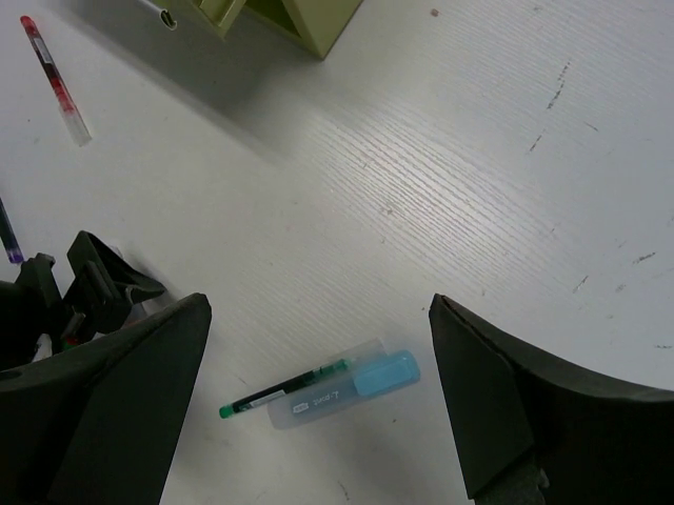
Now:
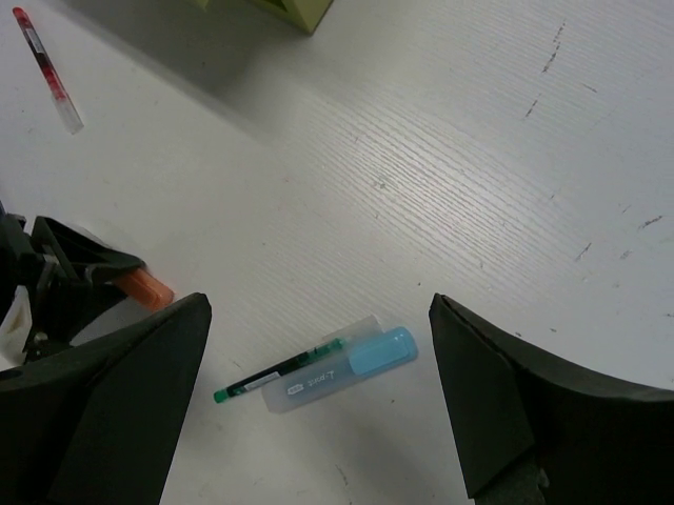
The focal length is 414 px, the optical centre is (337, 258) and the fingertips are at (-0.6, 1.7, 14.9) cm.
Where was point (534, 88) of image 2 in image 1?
[538, 124]
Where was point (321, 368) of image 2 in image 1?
[326, 388]
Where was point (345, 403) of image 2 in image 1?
[349, 422]
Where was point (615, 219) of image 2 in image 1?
[611, 253]
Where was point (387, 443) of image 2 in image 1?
[388, 460]
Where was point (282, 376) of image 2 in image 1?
[288, 394]
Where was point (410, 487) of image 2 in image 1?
[410, 502]
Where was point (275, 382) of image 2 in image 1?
[280, 400]
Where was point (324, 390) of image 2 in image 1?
[329, 409]
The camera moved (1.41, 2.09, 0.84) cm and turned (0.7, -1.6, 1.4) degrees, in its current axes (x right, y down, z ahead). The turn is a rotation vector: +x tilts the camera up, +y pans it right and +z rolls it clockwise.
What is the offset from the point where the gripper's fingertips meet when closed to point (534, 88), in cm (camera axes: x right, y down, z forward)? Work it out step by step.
In image 1: (538, 124)
Lens distortion: small
Without the rotation = (538, 124) rotated by (-0.7, 1.6, -1.4) degrees = (548, 123)
Disparity in y = 123 - 88 = 35 px
Pixels from centre = 123 - 258 = -135 px
Depth = (focal length * move down - pixels from centre * move ahead) / disparity = (414 * 2.09 - (-135) * 0.84) / 35 = (865.26 - (-113.4)) / 35 = 978.66 / 35 = 28.0 cm
Right of the camera ~ 13.5 cm
Down from the camera ~ -11.6 cm
Offset = (right, down, depth) - fingertips = (13.5, -11.6, 28.0) - (-0.6, 1.7, 14.9) = (14.1, -13.3, 13.1) cm
Between the fingers? no
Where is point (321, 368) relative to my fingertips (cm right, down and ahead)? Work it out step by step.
In image 1: (326, 388)
Lens distortion: small
Without the rotation = (326, 388) rotated by (-0.7, 1.6, -1.4) degrees = (341, 394)
Disparity in y = 394 - 368 = 26 px
Pixels from centre = 394 - 258 = 136 px
Depth = (focal length * move down - pixels from centre * move ahead) / disparity = (414 * 2.09 - 136 * 0.84) / 26 = (865.26 - 114.24) / 26 = 751.02 / 26 = 28.9 cm
Right of the camera = (x - centre x) * depth / focal length = (321 - 337) * 28.9 / 414 = -1.1 cm
Down from the camera = (y - centre y) * depth / focal length = (368 - 258) * 28.9 / 414 = 7.7 cm
Offset = (right, down, depth) - fingertips = (-1.1, 7.7, 28.9) - (-0.6, 1.7, 14.9) = (-0.5, 6.0, 14.0) cm
Between the fingers? no
